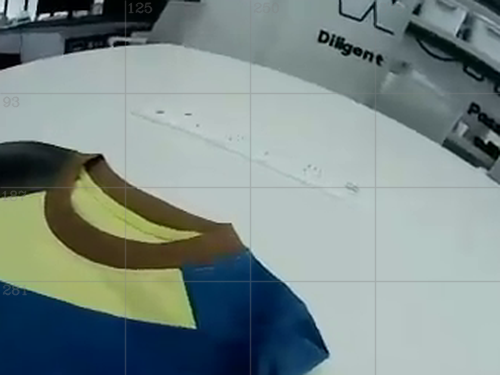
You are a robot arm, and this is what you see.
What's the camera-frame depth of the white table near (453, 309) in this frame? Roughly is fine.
about 7 inches
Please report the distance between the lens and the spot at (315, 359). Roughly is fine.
about 5 inches
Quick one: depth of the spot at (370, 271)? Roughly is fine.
about 8 inches
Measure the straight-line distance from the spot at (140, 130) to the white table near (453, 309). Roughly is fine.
about 13 inches
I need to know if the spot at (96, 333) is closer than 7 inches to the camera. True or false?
true
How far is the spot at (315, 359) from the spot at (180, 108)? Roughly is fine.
about 13 inches
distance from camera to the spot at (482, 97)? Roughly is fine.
about 74 inches
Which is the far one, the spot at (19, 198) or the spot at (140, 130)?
the spot at (140, 130)
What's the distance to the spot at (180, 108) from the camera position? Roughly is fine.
about 15 inches
